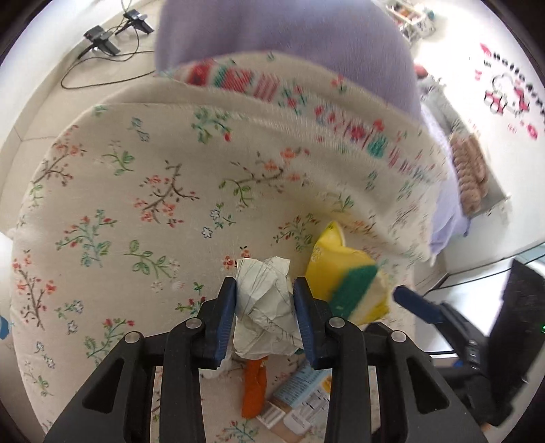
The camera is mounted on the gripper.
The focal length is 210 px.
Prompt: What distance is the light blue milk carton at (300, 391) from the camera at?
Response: Approx. 14.6 cm.

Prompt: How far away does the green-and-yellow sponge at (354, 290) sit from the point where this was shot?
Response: Approx. 14.5 cm.

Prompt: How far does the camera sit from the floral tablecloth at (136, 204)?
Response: Approx. 15.1 cm.

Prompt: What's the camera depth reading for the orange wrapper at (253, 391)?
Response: Approx. 14.3 cm.

